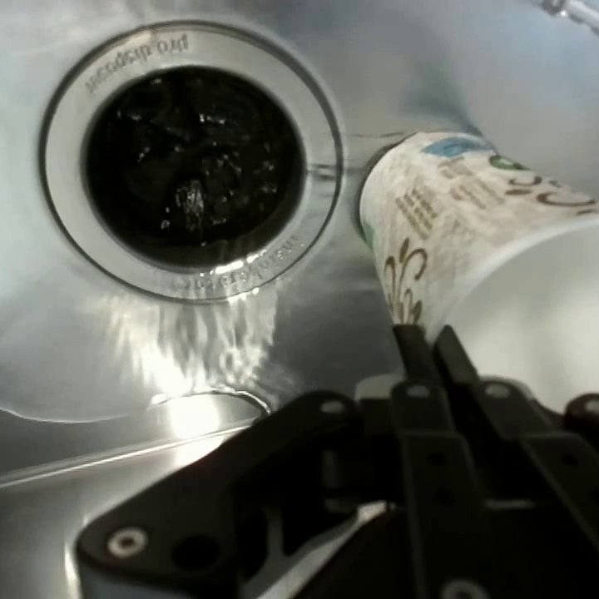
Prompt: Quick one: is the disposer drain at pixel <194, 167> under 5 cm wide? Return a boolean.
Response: False

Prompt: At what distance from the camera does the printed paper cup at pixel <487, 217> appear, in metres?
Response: About 0.161 m

